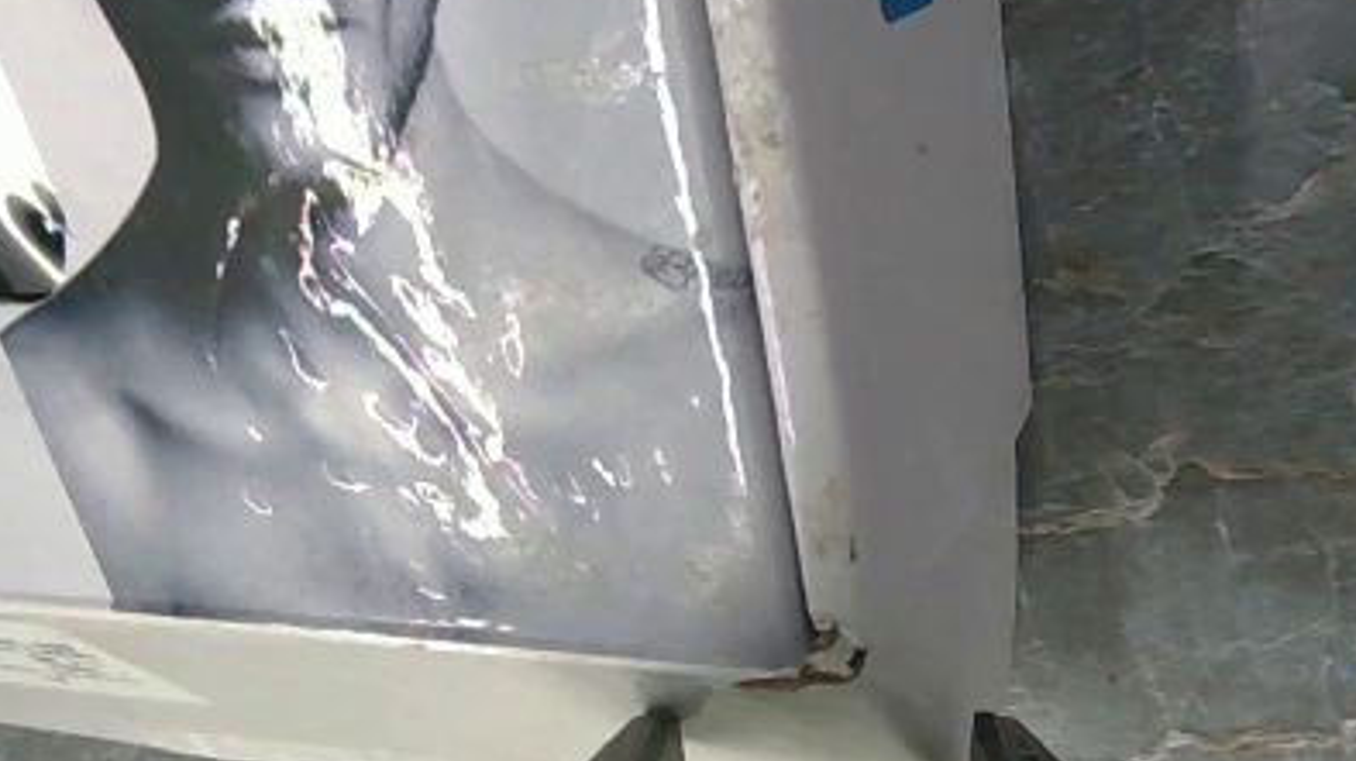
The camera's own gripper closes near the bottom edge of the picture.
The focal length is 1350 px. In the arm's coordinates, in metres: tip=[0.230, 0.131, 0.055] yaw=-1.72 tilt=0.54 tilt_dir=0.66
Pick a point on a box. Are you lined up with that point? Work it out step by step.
Box: pixel (369, 246)
Going straight down, the gripper lands at: (826, 745)
Gap right in the picture ≈ -0.035 m
Gap up in the picture ≈ 0.057 m
Picture right, in the arm's axes = (cos(yaw), sin(yaw)) = (cos(-1.72), sin(-1.72)) = (-0.149, -0.989)
Picture up, in the arm's axes = (-sin(yaw), cos(yaw)) = (0.989, -0.149)
Move = gap right * picture right + gap up * picture up = -0.035 * (-0.149, -0.989) + 0.057 * (0.989, -0.149) = (0.062, 0.026) m
Goal = tip + move = (0.230, 0.131) + (0.062, 0.026) = (0.292, 0.157) m
Distance to move = sqrt(0.062^2 + 0.026^2) = 0.067 m
Lined up (within 0.02 m)? 0.067 >= 0.02, so no
